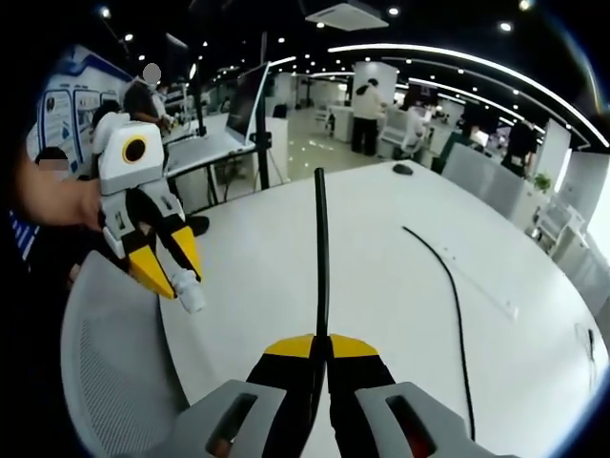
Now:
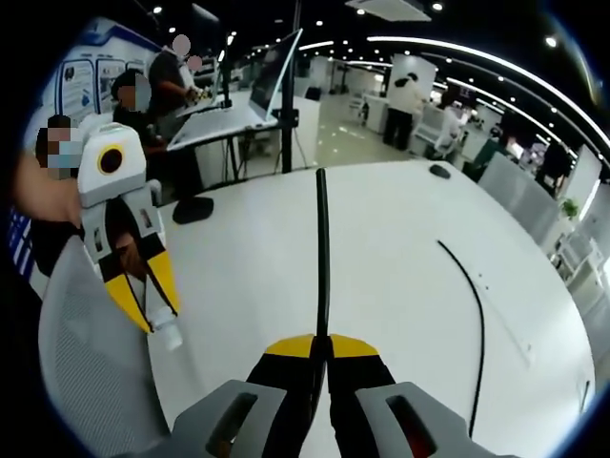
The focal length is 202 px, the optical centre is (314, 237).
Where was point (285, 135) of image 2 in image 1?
[261, 156]
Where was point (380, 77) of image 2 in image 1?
[344, 86]
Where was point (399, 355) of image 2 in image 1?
[383, 319]
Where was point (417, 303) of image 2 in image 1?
[392, 278]
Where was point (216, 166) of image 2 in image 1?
[199, 192]
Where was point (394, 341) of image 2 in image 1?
[376, 308]
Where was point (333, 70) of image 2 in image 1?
[297, 85]
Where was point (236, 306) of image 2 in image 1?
[242, 298]
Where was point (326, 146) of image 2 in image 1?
[297, 161]
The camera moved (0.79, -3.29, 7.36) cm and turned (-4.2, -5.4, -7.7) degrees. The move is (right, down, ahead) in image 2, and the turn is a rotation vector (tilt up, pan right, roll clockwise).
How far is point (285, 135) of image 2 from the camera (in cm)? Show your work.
In image 1: (261, 156)
Lens distortion: too large to triangulate
Estimated depth ≈ 56.6 cm
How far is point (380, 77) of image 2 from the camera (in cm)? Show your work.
In image 1: (344, 86)
Lens distortion: too large to triangulate
Estimated depth ≈ 393.1 cm
